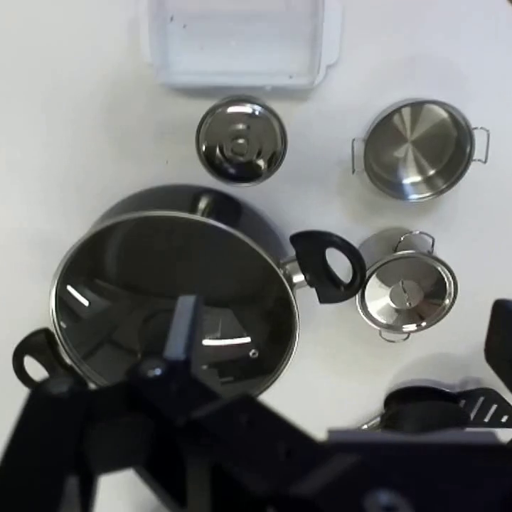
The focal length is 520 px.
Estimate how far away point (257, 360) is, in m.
0.62
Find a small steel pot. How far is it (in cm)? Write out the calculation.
Pixel: (407, 296)
Edge pixels: (374, 235), (426, 328)
Size in pixels = sqrt((426 - 374)**2 + (328 - 235)**2) = 107 px
Physical size ~ 11.1 cm
Distance from the camera = focal length * physical size / size in pixels = 520 * 11.1 / 107 = 53.9 cm
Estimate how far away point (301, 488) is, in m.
0.08
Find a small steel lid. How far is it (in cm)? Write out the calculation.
Pixel: (242, 143)
Edge pixels: (196, 141), (286, 141)
Size in pixels = 286 - 196 = 90 px
Physical size ~ 9.1 cm
Distance from the camera = focal length * physical size / size in pixels = 520 * 9.1 / 90 = 52.6 cm
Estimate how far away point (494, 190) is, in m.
0.54
